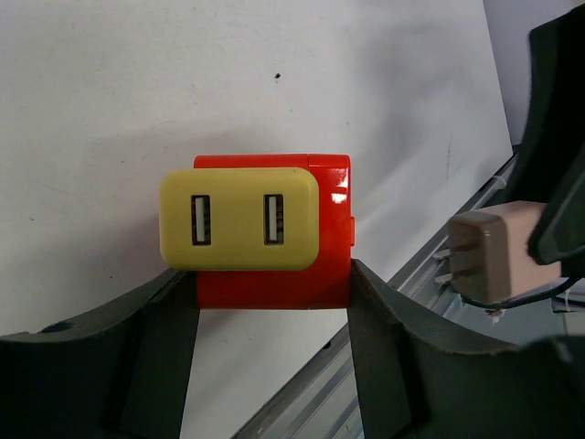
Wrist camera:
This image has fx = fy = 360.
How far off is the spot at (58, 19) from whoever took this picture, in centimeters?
15.1 cm
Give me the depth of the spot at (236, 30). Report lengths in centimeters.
21.4 cm
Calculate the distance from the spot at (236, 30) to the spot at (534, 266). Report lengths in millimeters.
205 mm
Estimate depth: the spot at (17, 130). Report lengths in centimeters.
14.0 cm
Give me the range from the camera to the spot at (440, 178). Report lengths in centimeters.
38.7 cm
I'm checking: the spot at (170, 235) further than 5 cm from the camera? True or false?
true
